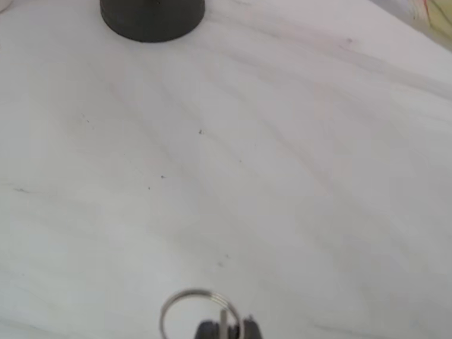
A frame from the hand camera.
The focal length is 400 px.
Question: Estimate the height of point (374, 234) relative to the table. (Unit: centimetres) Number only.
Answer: 0.0

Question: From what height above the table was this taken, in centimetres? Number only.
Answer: 28.5

